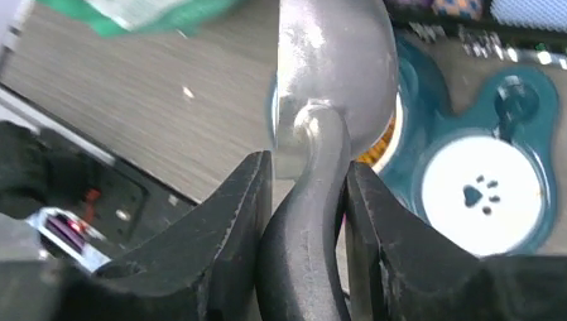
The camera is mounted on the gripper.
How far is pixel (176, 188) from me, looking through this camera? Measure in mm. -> around 611 millimeters
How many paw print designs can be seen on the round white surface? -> One
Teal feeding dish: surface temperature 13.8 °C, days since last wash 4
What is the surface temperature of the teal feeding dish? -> 13.8 °C
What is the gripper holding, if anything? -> A grey metal scoop
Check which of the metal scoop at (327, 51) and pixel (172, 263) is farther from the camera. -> the metal scoop at (327, 51)
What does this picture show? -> A gripper holds a grey metal scoop above a teal pet feeding dish on a wood-look floor, with a few other items around the edges.
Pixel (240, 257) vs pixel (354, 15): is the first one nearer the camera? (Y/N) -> Y
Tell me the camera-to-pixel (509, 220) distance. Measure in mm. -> around 419 millimeters
